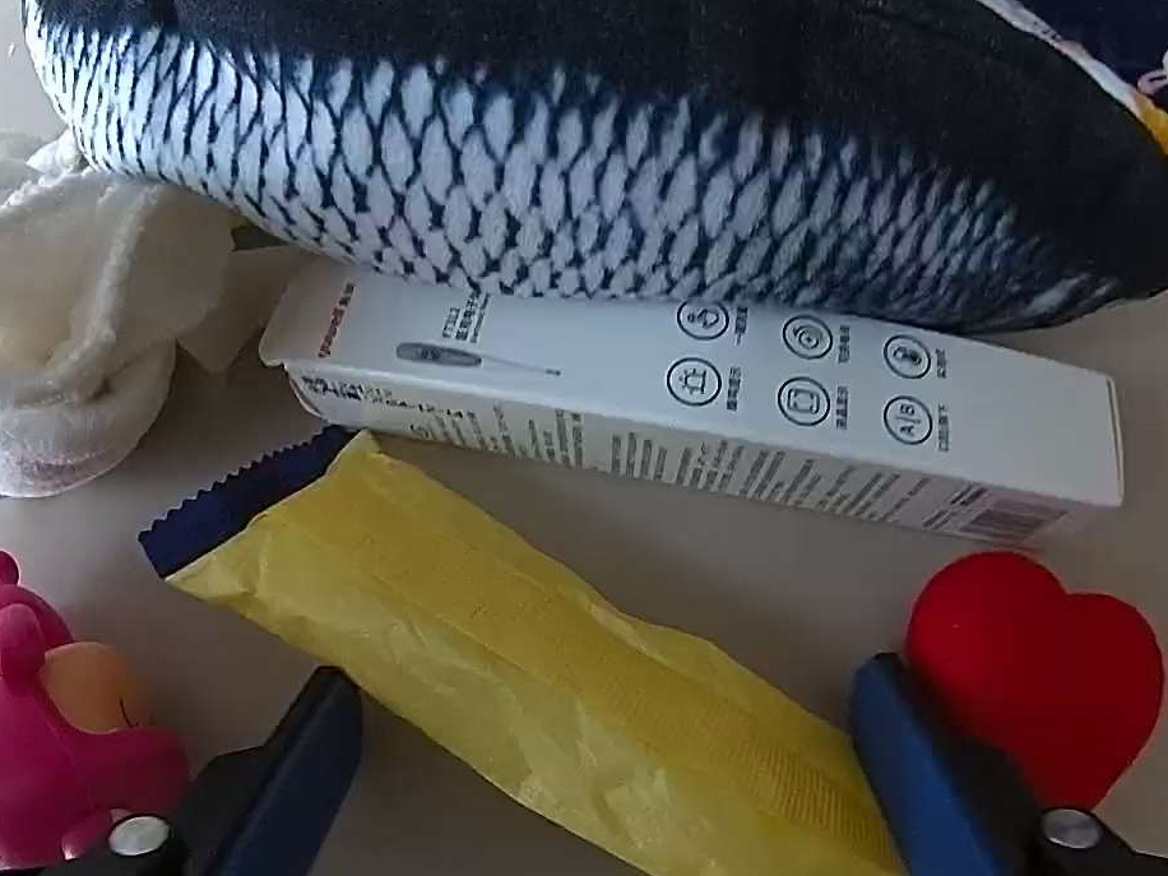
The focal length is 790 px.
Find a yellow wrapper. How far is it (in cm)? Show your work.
Pixel: (556, 686)
Edge pixels: (543, 818), (660, 626)
Apparent size = sqrt((660 - 543)**2 + (818 - 626)**2) = 225 px
Physical size ~ 3.1 cm
Distance from the camera = focal length * physical size / apparent size = 790 * 3.1 / 225 = 10.9 cm
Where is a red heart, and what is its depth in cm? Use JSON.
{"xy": [1041, 673], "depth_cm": 9.7}
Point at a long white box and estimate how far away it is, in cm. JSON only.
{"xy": [735, 418], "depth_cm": 11.3}
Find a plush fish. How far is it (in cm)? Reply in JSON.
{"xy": [607, 125], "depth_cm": 8.2}
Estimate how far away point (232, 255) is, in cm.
12.3
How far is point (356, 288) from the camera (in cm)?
12.2
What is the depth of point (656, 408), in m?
0.114
